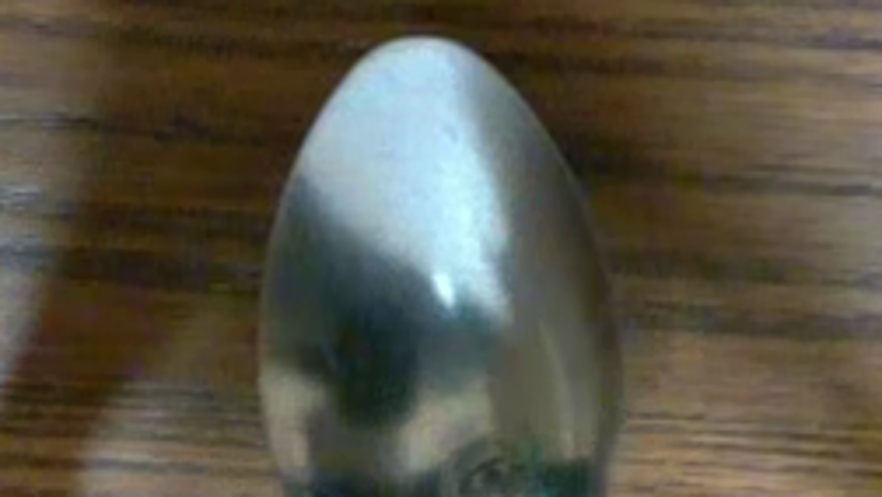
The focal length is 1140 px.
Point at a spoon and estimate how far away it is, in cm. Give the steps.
Pixel: (435, 400)
Endpoints: (267, 444), (614, 444)
Apparent size = 614 − 267 = 347 px
Real size ≈ 2.5 cm
Distance = focal length × real size ÷ apparent size = 1140 × 2.5 ÷ 347 = 8.2 cm
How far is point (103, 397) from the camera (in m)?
0.09
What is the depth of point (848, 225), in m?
0.09
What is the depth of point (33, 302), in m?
0.09
